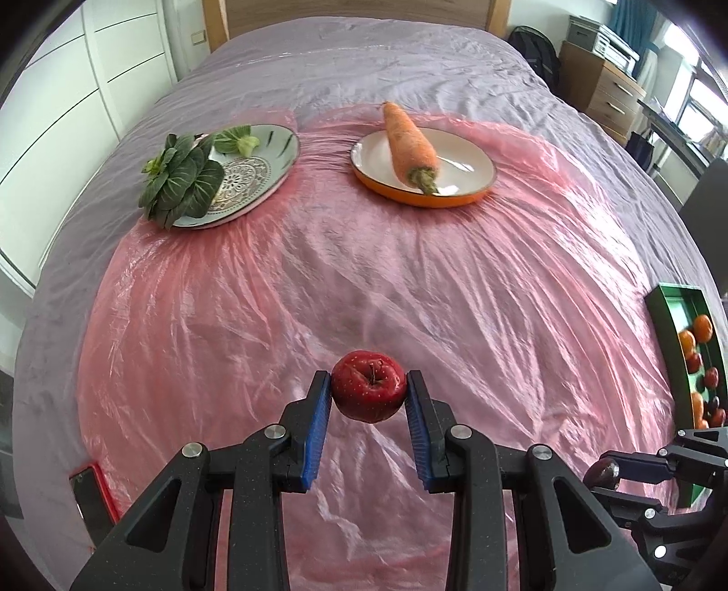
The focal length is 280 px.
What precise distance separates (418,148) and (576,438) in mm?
299

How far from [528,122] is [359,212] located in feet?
1.591

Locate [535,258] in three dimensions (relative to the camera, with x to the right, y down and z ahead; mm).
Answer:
(160, -45, 226)

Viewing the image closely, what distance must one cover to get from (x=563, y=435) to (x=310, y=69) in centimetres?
81.8

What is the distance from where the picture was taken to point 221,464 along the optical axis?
6.4 cm

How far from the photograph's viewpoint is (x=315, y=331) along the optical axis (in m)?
0.196

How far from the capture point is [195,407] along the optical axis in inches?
6.35

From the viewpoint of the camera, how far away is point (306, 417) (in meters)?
0.085

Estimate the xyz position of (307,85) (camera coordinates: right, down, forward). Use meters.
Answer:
(-0.117, -0.445, 0.424)

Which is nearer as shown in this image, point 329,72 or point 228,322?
point 228,322

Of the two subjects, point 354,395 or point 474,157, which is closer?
point 354,395

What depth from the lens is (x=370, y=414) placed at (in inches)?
4.05

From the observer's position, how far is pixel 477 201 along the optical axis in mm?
274

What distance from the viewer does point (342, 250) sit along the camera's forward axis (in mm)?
227

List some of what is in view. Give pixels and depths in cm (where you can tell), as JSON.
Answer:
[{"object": "red apple", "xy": [369, 386], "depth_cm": 10.2}, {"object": "bed", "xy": [364, 59]}]

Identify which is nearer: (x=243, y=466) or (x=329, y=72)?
(x=243, y=466)

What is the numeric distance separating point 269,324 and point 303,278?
0.045 metres

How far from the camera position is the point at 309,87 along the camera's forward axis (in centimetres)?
41.6
